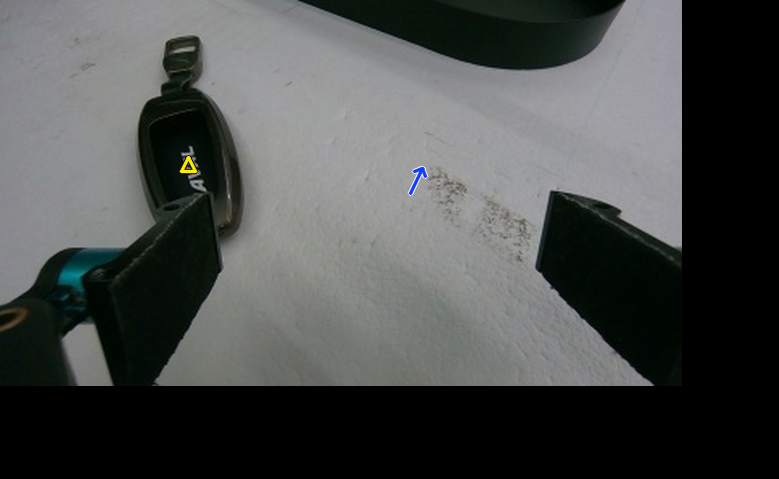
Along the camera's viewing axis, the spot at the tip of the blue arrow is 17 cm out.
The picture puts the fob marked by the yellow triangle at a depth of 16 cm.
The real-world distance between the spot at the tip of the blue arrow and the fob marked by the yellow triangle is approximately 11 cm.
